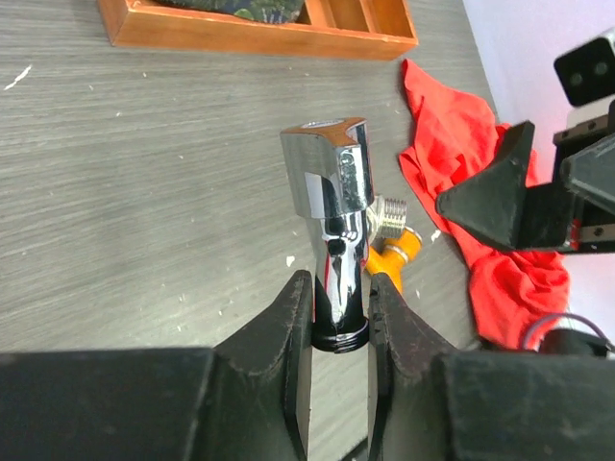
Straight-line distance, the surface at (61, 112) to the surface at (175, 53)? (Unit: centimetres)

10.8

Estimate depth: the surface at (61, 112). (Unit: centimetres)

30.2

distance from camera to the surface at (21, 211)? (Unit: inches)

11.0

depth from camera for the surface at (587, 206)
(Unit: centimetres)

25.3

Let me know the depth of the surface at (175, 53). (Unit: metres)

0.361

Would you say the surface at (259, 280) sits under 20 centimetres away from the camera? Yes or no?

no

